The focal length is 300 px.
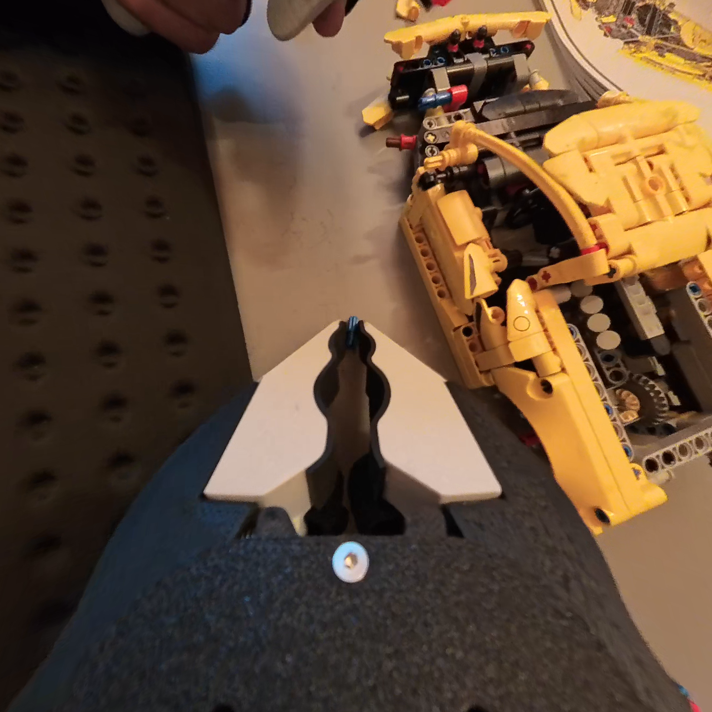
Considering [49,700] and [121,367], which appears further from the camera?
[121,367]

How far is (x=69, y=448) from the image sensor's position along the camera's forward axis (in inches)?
4.25

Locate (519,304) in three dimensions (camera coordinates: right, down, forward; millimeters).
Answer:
(62, -20, 114)

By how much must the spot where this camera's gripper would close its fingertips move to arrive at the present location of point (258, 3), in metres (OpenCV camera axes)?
(-0.059, -0.202, 0.032)

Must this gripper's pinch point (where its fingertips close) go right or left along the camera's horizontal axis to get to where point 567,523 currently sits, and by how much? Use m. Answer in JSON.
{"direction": "right", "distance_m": 0.042}

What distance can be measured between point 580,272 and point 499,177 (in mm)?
57

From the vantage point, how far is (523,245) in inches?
5.86

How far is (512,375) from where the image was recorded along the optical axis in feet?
0.395

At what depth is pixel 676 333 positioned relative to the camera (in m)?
0.137

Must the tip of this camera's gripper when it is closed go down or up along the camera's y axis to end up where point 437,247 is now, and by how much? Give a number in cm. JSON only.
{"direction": "up", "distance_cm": 3.6}

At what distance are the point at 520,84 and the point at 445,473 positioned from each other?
0.215 m

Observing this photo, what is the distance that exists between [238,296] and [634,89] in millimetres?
265

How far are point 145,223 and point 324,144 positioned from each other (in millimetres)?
107

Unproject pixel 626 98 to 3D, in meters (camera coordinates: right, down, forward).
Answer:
(0.123, -0.117, 0.136)

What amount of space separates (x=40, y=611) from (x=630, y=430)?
25.0 cm

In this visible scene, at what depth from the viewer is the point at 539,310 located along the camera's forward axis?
11.6cm

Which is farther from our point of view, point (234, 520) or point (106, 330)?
point (106, 330)

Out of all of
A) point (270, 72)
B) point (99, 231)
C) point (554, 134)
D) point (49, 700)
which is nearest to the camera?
point (49, 700)

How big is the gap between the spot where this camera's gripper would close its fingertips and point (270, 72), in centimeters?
16.2

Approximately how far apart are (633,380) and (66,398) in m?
0.238

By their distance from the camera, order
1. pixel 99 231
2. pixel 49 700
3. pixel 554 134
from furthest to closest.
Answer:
pixel 99 231, pixel 554 134, pixel 49 700

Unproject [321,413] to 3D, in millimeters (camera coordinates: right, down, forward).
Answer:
(-10, 16, 83)

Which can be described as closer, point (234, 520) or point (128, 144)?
point (234, 520)

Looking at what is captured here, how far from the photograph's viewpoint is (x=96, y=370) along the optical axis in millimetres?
115

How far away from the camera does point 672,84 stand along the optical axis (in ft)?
0.604

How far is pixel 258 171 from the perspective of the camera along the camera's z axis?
16.5cm

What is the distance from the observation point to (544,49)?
204 millimetres
